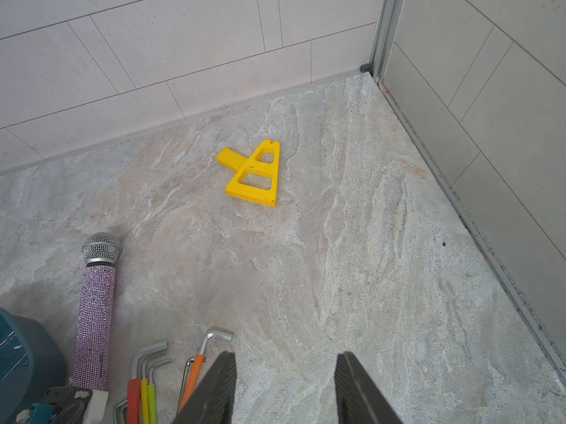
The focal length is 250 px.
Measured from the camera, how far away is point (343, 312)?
0.35 metres

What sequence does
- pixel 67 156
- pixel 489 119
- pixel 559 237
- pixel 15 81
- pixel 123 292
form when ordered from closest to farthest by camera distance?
pixel 559 237 → pixel 489 119 → pixel 123 292 → pixel 15 81 → pixel 67 156

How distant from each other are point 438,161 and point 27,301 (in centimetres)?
77.3

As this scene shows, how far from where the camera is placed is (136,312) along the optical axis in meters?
0.39

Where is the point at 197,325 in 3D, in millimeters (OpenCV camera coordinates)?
(-128, 160, 365)

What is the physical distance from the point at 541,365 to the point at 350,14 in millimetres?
595

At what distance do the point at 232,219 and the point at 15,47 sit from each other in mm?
434

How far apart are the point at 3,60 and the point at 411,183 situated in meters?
0.71

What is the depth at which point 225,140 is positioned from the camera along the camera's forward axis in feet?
1.75

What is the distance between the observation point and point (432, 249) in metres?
0.37

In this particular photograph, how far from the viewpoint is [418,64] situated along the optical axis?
1.513 feet

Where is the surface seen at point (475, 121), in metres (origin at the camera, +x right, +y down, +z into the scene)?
(0.295, -0.128, 0.376)

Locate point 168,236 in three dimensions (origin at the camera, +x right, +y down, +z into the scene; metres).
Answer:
(-0.205, 0.042, 0.441)

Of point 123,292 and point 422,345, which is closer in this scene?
point 422,345

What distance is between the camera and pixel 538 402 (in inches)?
10.94

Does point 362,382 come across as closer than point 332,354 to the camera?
Yes

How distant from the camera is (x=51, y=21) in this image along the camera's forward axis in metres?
0.40

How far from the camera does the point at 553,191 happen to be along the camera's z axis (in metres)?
0.29

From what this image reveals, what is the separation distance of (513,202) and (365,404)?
0.42 metres

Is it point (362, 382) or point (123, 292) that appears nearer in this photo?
point (362, 382)

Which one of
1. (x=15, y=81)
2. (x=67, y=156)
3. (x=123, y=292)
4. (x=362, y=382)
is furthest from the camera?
(x=67, y=156)

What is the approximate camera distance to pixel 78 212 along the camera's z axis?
0.49m

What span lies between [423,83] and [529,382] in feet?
1.48
